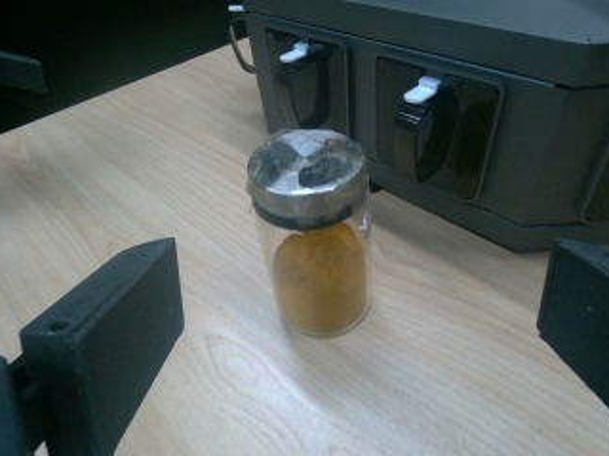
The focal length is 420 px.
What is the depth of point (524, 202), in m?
0.24
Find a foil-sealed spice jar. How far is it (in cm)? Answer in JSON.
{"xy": [307, 168], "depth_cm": 19.1}
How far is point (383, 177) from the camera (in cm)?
32.1
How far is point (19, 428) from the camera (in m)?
0.05
